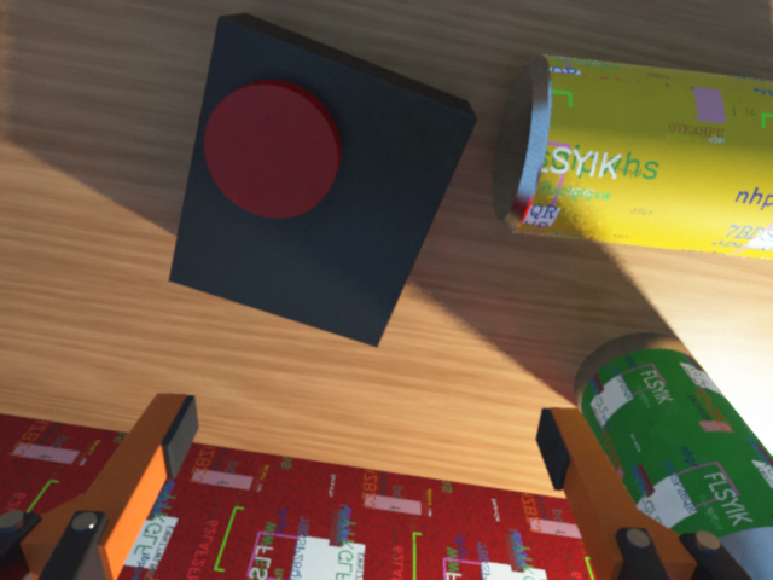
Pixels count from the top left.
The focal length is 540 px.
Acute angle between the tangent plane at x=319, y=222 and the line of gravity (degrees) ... 90
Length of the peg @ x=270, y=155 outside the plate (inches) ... 0.4
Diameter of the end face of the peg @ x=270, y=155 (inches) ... 1.9
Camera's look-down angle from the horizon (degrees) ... 61
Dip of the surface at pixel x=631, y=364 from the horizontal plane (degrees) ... 90
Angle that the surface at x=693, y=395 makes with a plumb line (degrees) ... 0
